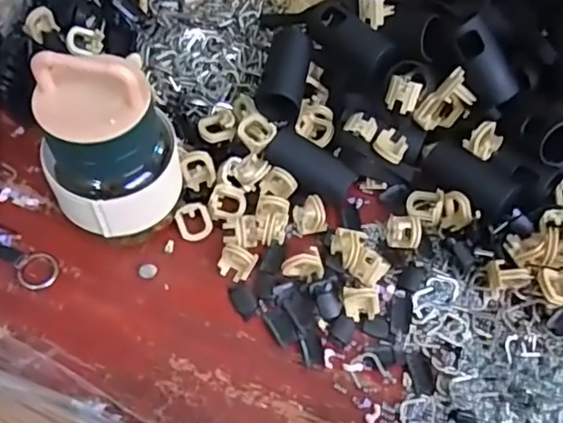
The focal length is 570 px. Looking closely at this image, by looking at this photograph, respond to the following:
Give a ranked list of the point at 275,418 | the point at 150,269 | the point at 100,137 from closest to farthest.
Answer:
the point at 100,137, the point at 275,418, the point at 150,269

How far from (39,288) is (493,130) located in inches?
12.40

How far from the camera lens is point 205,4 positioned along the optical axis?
0.461m

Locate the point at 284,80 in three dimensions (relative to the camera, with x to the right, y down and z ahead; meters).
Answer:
(0.002, -0.088, 0.384)

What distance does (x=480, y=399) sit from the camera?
0.330 meters

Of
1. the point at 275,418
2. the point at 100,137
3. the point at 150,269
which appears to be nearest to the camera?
the point at 100,137

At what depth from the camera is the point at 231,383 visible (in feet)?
1.102

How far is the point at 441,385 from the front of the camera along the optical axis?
340 mm

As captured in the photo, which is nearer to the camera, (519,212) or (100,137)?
(100,137)

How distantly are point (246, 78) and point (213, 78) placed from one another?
25mm

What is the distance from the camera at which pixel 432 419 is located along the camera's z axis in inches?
12.94

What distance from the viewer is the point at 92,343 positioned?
13.47 inches

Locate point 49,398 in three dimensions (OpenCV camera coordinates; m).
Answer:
(-0.128, 0.103, 0.313)

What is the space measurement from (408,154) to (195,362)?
0.653ft

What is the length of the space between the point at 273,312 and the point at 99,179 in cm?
13.3

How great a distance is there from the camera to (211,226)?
0.380 m

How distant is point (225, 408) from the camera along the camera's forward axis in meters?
0.329

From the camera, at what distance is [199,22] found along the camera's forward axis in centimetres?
44.8

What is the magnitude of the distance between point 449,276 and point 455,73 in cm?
13.5

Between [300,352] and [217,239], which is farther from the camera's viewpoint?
[217,239]

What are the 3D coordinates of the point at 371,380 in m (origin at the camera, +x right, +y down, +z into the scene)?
(0.054, 0.101, 0.340)

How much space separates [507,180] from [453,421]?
0.541 ft

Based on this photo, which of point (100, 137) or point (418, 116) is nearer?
point (100, 137)
